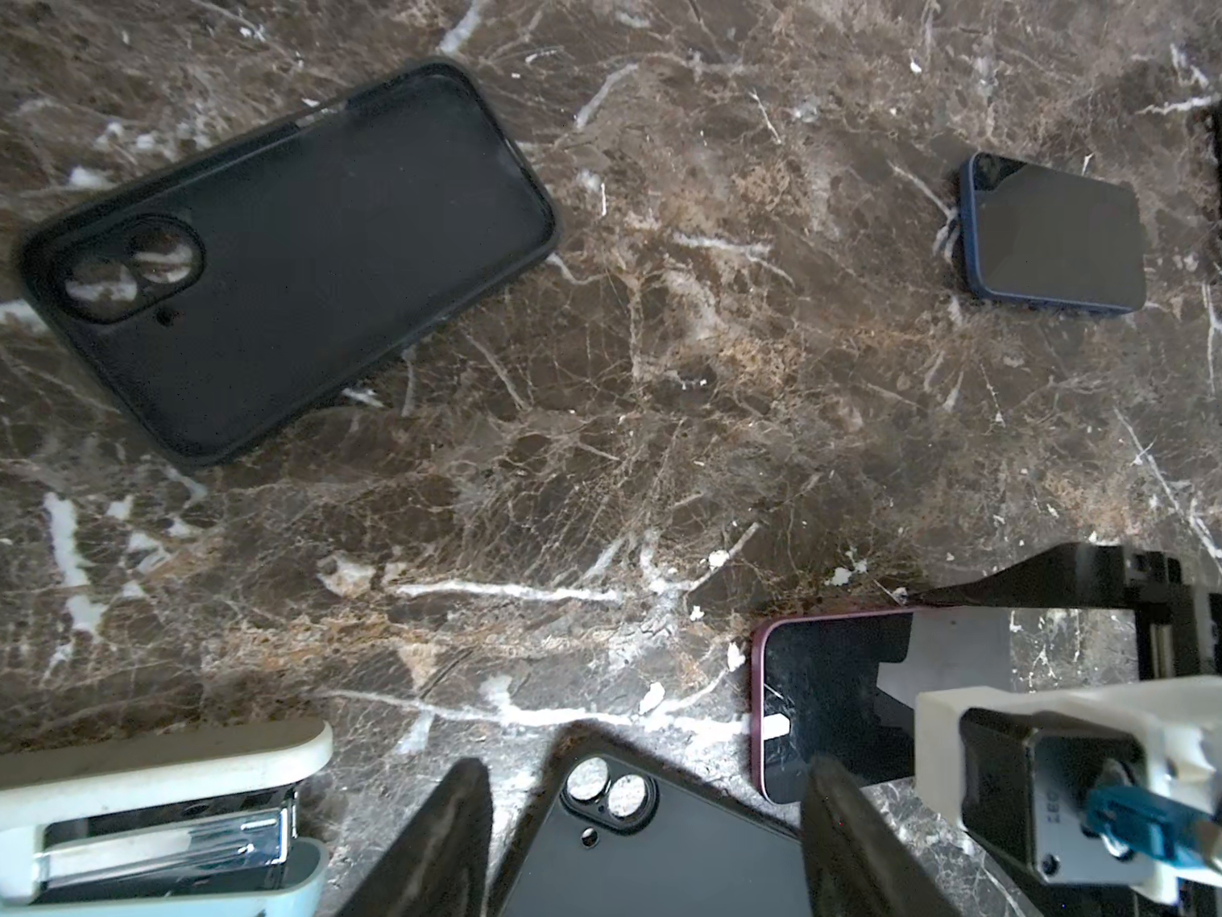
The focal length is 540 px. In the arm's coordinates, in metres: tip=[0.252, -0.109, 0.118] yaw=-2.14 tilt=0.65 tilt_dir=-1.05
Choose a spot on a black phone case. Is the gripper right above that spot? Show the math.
Black phone case: at (369, 209)
Where the gripper would land: (534, 661)
Error right in the picture ≈ -0.061 m
Error up in the picture ≈ 0.149 m
Picture right, in the arm's axes = (cos(yaw), sin(yaw)) = (cos(-2.14), sin(-2.14)) = (-0.539, -0.842)
Picture up, in the arm's axes = (-sin(yaw), cos(yaw)) = (0.842, -0.539)
Move = error right × picture right + error up × picture up = -0.061 × (-0.539, -0.842) + 0.149 × (0.842, -0.539) = (0.158, -0.029) m
Target = tip + move = (0.252, -0.109) + (0.158, -0.029) = (0.410, -0.138) m
Distance to move = √(0.158² + (-0.029)²) = 0.161 m
Lined up (within 0.02 m)? 0.161 ≥ 0.02, so no
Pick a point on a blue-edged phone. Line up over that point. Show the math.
Blue-edged phone: at (1050, 226)
Where the gripper would land: (534, 661)
Error right in the picture ≈ 0.276 m
Error up in the picture ≈ 0.203 m
Picture right, in the arm's axes = (cos(yaw), sin(yaw)) = (cos(-2.14), sin(-2.14)) = (-0.539, -0.842)
Picture up, in the arm's axes = (-sin(yaw), cos(yaw)) = (0.842, -0.539)
Move = error right × picture right + error up × picture up = 0.276 × (-0.539, -0.842) + 0.203 × (0.842, -0.539) = (0.022, -0.342) m
Target = tip + move = (0.252, -0.109) + (0.022, -0.342) = (0.274, -0.451) m
Distance to move = √(0.022² + (-0.342)²) = 0.343 m
Already lined up (within 0.02 m)? 0.343 ≥ 0.02, so no
